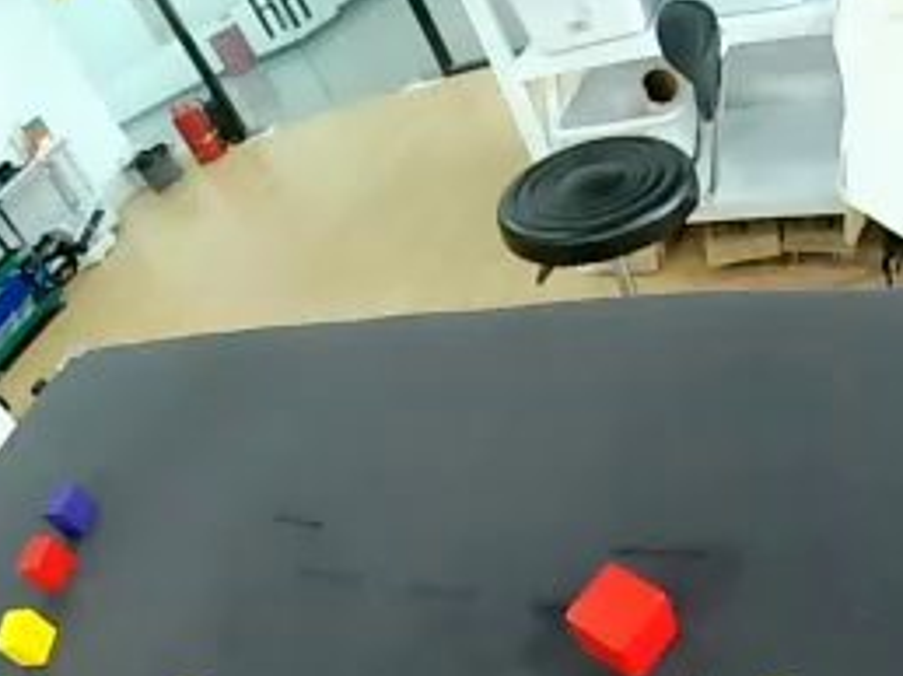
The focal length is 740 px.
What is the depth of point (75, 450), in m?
0.627
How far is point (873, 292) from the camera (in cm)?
37.6
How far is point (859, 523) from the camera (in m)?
0.291
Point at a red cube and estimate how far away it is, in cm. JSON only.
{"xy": [617, 621], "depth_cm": 27.5}
